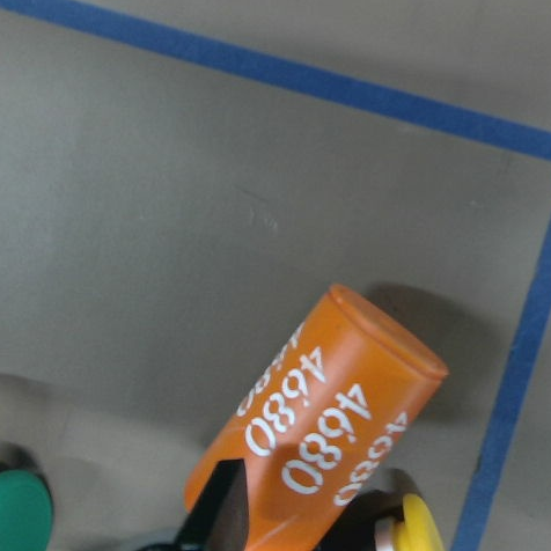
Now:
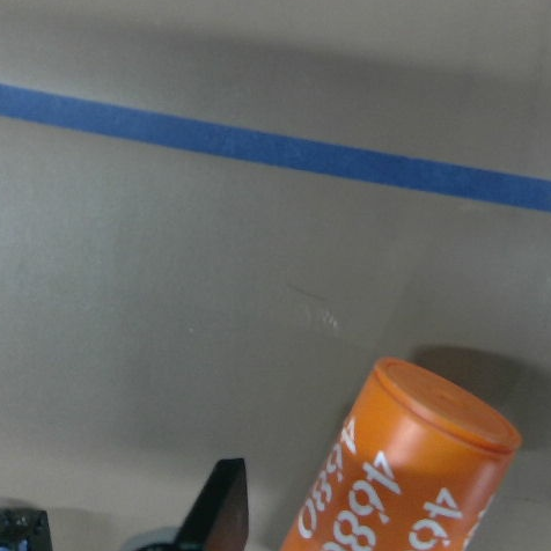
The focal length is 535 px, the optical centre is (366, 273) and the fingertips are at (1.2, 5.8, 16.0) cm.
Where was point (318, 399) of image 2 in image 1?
[259, 303]
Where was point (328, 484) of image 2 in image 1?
[268, 373]
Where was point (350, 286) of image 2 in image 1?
[292, 192]
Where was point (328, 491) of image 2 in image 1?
[267, 378]
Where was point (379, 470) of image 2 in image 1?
[312, 362]
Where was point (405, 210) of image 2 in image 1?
[349, 127]
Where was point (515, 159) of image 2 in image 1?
[452, 90]
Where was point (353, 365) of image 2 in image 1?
[290, 271]
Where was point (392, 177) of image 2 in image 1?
[339, 96]
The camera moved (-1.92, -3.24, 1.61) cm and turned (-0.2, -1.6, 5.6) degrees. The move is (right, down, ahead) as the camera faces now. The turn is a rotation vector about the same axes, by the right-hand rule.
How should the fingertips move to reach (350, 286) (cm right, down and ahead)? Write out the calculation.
Match in image 1: (292, 192)
Lens distortion: small
With the camera's turn undone = (292, 192) rotated by (0.2, 1.6, -5.6) degrees = (300, 197)
Parallax in y = 197 - 286 = -89 px
Pixels from centre = 197 - 273 = -76 px
Depth = (focal length * move down - pixels from centre * move ahead) / parallax = (535 * (-3.24) - (-76) * 1.61) / (-89) = (-1733.4 - (-122.36)) / (-89) = -1611.04 / (-89) = 18.1 cm
Right of the camera = (x - centre x) * depth / focal length = (350 - 366) * 18.1 / 535 = -0.5 cm
Down from the camera = (y - centre y) * depth / focal length = (286 - 273) * 18.1 / 535 = 0.4 cm
Offset = (right, down, depth) - fingertips = (-0.5, 0.4, 18.1) - (1.2, 5.8, 16.0) = (-1.7, -5.4, 2.1) cm
Between the fingers? no
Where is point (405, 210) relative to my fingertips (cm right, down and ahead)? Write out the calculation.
Match in image 1: (349, 127)
Lens distortion: small
With the camera's turn undone = (349, 127) rotated by (0.2, 1.6, -5.6) degrees = (350, 127)
Parallax in y = 127 - 210 = -83 px
Pixels from centre = 127 - 273 = -146 px
Depth = (focal length * move down - pixels from centre * move ahead) / parallax = (535 * (-3.24) - (-146) * 1.61) / (-83) = (-1733.4 - (-235.06)) / (-83) = -1498.34 / (-83) = 18.1 cm
Right of the camera = (x - centre x) * depth / focal length = (405 - 366) * 18.1 / 535 = 1.3 cm
Down from the camera = (y - centre y) * depth / focal length = (210 - 273) * 18.1 / 535 = -2.1 cm
Offset = (right, down, depth) - fingertips = (1.3, -2.1, 18.1) - (1.2, 5.8, 16.0) = (0.1, -7.9, 2.1) cm
Between the fingers? no
